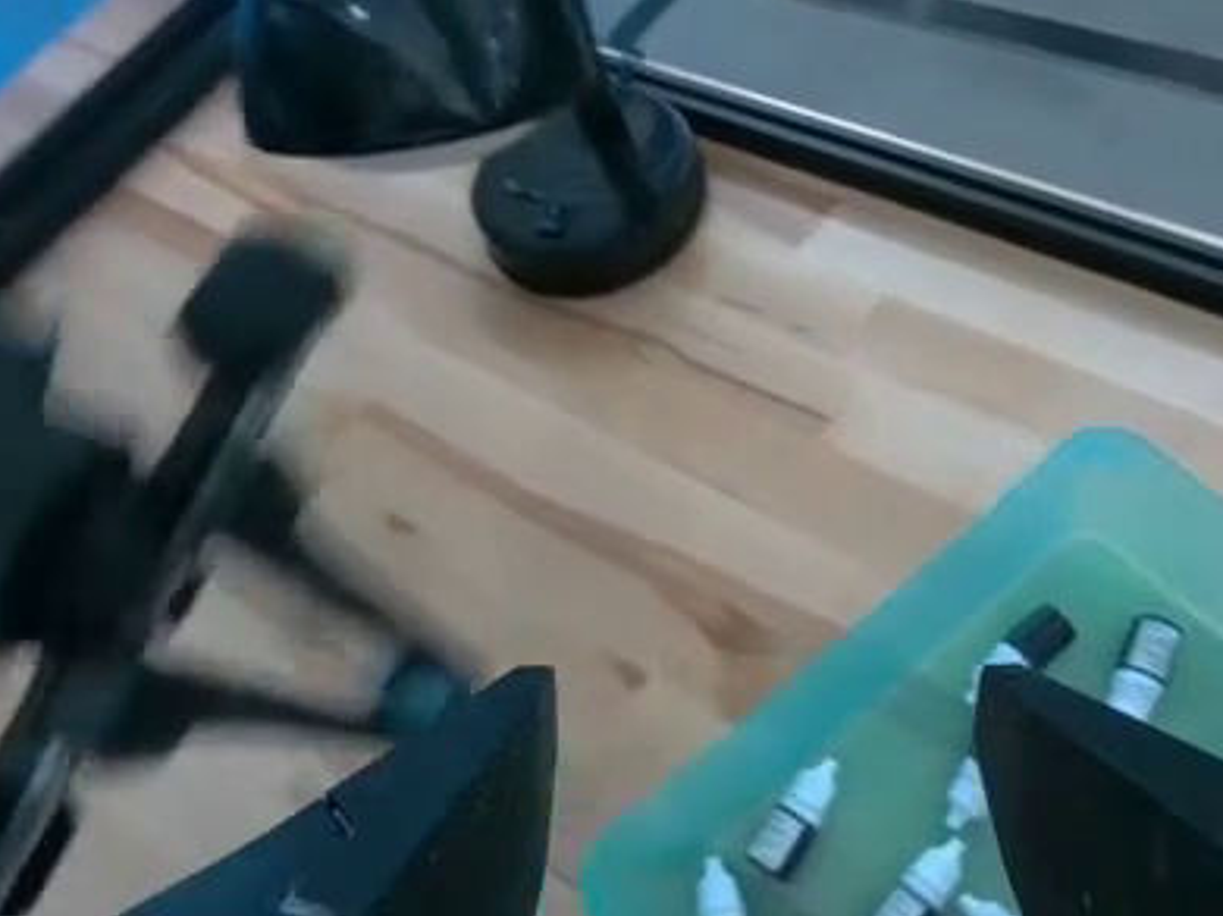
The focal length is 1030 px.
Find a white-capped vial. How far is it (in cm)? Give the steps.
Pixel: (791, 829)
Edges: (765, 867), (837, 760)
Apparent span = sqrt((837 - 765)^2 + (867 - 760)^2) = 129 px
Physical span: about 4.9 cm
Distance from the camera = focal length * physical span / apparent span = 1030 * 4.9 / 129 = 39.1 cm
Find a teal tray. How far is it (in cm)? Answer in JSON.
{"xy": [1111, 537], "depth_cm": 41.7}
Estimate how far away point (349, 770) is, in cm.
44.6
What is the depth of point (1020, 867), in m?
0.099
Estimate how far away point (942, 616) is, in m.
0.405
